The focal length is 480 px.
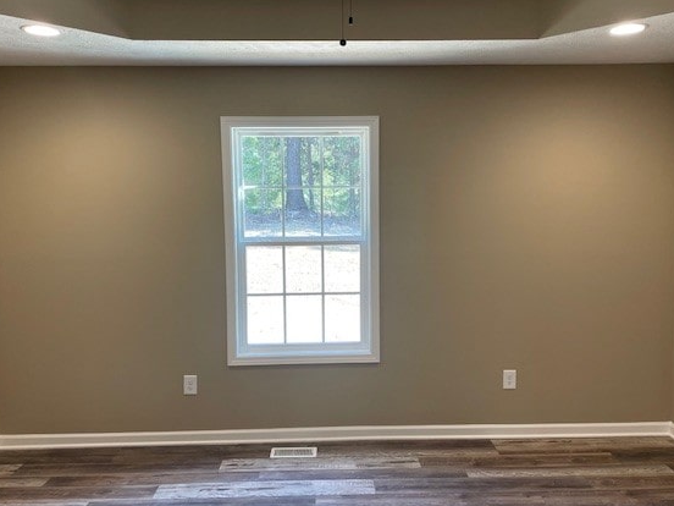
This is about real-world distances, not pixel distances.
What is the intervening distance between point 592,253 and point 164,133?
9.16ft

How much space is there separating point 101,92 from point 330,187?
4.92 ft

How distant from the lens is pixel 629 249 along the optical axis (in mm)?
3091

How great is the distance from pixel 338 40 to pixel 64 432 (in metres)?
2.89

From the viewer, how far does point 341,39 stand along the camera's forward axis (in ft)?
8.01

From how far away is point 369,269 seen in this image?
3.07 meters

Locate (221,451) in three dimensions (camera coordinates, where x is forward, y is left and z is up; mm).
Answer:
(2981, 721, -1239)

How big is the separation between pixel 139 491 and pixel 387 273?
1.87 m

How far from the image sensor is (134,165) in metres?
2.93

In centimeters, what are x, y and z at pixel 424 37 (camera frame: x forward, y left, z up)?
(250, -45, 112)

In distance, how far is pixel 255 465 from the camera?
2.82m

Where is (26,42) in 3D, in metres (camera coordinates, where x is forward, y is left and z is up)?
(2.39, 1.56, 1.06)

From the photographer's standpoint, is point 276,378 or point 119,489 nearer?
point 119,489

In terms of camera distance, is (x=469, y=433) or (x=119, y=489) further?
(x=469, y=433)

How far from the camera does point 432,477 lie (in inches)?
106

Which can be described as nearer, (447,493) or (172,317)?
(447,493)

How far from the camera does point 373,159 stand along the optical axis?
9.81ft

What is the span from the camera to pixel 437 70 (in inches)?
117

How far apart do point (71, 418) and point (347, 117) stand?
102 inches

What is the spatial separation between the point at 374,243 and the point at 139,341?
63.5 inches

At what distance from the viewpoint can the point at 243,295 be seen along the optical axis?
3095mm
